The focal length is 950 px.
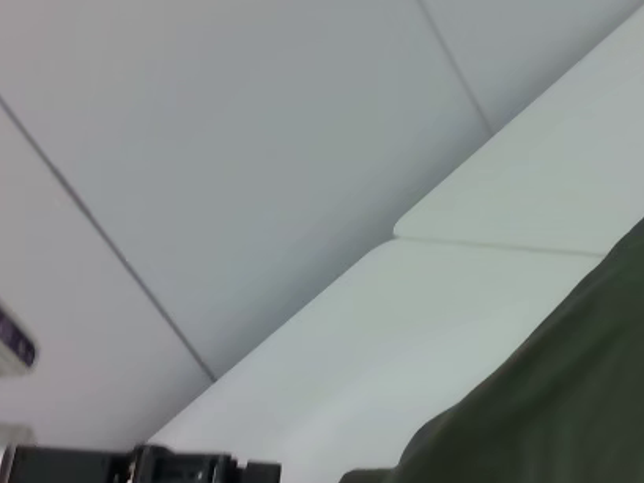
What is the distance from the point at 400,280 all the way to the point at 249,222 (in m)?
0.17

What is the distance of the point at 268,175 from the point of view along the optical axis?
902 mm

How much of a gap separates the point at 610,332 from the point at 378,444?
0.16 metres

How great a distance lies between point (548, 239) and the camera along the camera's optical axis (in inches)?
28.00

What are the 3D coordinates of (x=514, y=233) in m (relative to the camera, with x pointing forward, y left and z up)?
(0.753, -0.153, 0.006)

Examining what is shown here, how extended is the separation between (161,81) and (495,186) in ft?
1.02

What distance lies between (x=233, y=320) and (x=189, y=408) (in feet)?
0.34

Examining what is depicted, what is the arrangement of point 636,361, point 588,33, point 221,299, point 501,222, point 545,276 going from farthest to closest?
point 588,33 > point 221,299 > point 501,222 > point 545,276 > point 636,361

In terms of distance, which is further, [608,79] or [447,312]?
[608,79]

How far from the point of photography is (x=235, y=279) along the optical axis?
89.9 centimetres

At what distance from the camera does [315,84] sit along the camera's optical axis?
35.88 inches

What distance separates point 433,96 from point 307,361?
0.34 meters

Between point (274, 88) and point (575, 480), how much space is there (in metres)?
0.53

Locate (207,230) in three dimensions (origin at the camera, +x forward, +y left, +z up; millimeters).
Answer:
(883, 105, 10)

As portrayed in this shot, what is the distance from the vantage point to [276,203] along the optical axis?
0.91 meters

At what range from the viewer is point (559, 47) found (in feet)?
3.34

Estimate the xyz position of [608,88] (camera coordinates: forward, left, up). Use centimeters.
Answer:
(89.3, -27.2, 14.5)

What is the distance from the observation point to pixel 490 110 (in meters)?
1.00

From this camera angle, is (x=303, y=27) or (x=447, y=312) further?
(x=303, y=27)

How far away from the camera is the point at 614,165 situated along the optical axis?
0.75 meters

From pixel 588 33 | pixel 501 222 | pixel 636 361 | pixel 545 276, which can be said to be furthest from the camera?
pixel 588 33

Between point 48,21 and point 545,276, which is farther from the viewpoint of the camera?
point 48,21

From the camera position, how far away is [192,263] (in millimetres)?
881
